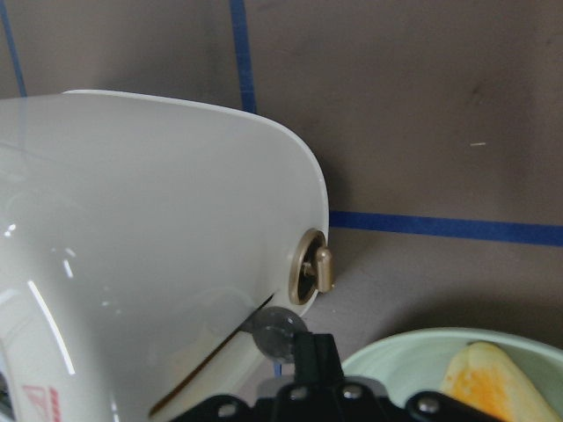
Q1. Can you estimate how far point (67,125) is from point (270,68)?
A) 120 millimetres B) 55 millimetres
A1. A) 120 millimetres

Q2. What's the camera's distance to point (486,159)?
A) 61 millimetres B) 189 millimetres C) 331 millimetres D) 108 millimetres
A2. B) 189 millimetres

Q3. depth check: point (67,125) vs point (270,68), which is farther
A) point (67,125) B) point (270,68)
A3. B) point (270,68)

